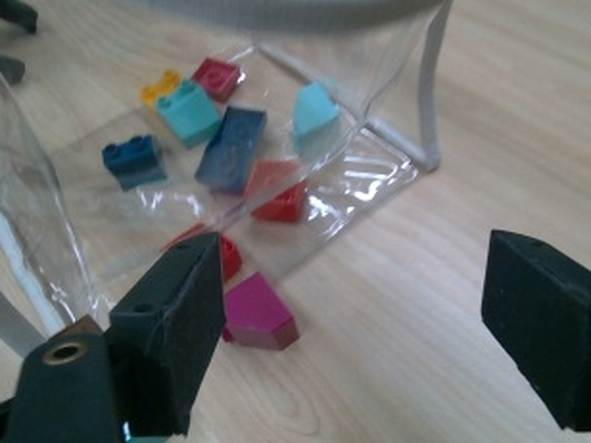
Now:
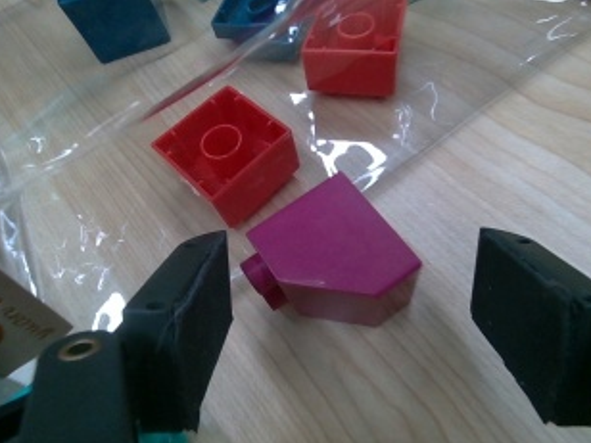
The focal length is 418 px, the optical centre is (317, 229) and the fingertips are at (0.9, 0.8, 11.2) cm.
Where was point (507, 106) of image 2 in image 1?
[361, 226]
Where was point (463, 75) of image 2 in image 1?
[339, 206]
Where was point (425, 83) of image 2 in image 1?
[318, 211]
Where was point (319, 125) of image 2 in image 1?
[257, 237]
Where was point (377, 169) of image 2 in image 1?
[288, 263]
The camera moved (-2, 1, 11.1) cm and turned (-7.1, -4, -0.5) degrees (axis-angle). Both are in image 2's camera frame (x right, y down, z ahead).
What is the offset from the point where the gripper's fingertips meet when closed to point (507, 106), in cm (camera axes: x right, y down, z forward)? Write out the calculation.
In image 1: (361, 226)
Lens distortion: small
Corrected for the turn = (361, 226) rotated by (7.1, 4, 0.5) degrees = (392, 174)
Parallax in x = 392 - 507 = -115 px
Pixels from centre = 392 - 317 = 75 px
Depth = (focal length * move right - pixels from centre * move ahead) / parallax = (418 * (-2) - 75 * 11.1) / (-115) = (-836 - 832.5) / (-115) = -1668.5 / (-115) = 14.5 cm
Right of the camera = (x - centre x) * depth / focal length = (507 - 317) * 14.5 / 418 = 6.6 cm
Down from the camera = (y - centre y) * depth / focal length = (106 - 229) * 14.5 / 418 = -4.3 cm
From the fingertips = (right, down, depth) - fingertips = (6.6, -4.3, 14.5) - (0.9, 0.8, 11.2) = (5.7, -5.1, 3.3) cm
Between the fingers? no
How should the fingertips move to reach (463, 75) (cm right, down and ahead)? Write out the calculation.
In image 1: (339, 206)
Lens distortion: small
Corrected for the turn = (339, 206) rotated by (7.1, 4, 0.5) degrees = (369, 153)
Parallax in x = 369 - 463 = -94 px
Pixels from centre = 369 - 317 = 52 px
Depth = (focal length * move right - pixels from centre * move ahead) / parallax = (418 * (-2) - 52 * 11.1) / (-94) = (-836 - 577.2) / (-94) = -1413.2 / (-94) = 15.0 cm
Right of the camera = (x - centre x) * depth / focal length = (463 - 317) * 15.0 / 418 = 5.2 cm
Down from the camera = (y - centre y) * depth / focal length = (75 - 229) * 15.0 / 418 = -5.5 cm
From the fingertips = (right, down, depth) - fingertips = (5.2, -5.5, 15.0) - (0.9, 0.8, 11.2) = (4.3, -6.3, 3.8) cm
Between the fingers? no
